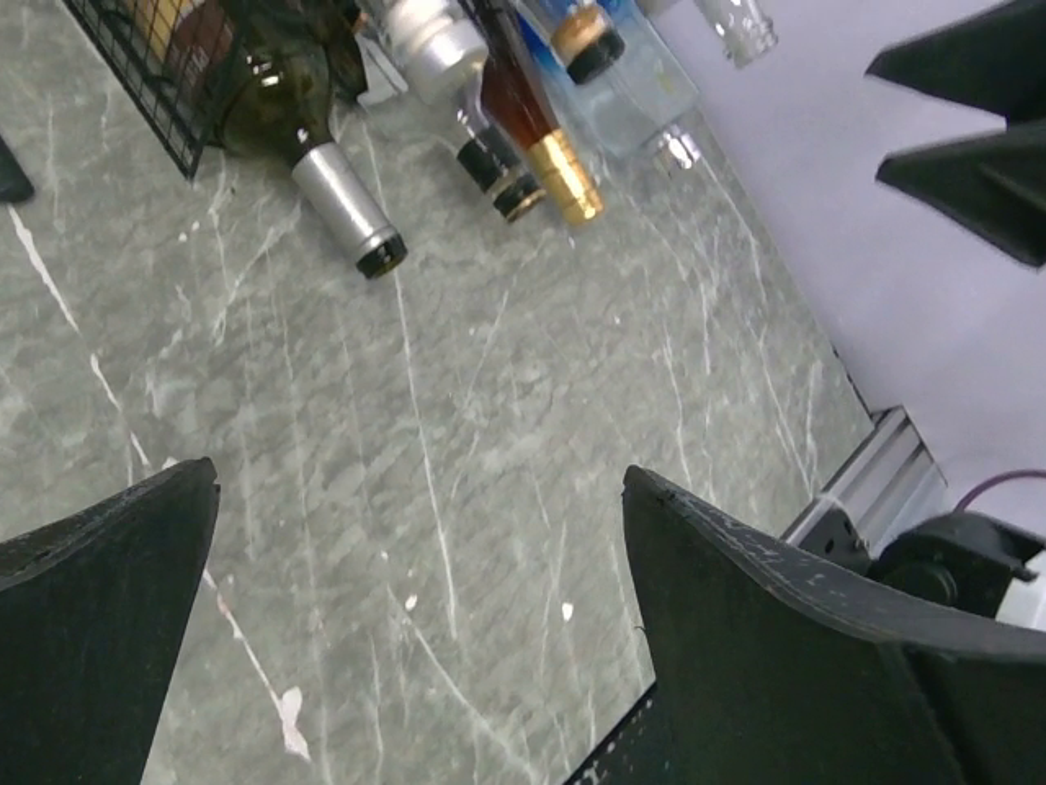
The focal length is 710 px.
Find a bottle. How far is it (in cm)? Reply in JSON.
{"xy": [237, 49], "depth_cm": 33.6}
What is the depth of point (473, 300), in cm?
46.0
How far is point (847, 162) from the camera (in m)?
0.66
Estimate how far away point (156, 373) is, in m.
0.34
